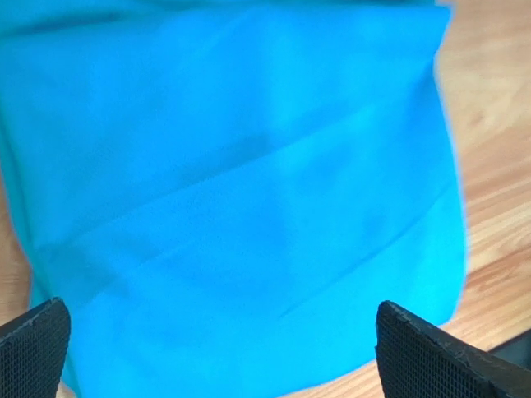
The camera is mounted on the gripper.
1. Guess how far the teal-blue cloth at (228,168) is from the lens.
23.1 centimeters
2. Tell me if the tool tip is pointed at the teal-blue cloth with no more than 1.6 centimeters of miss.
No
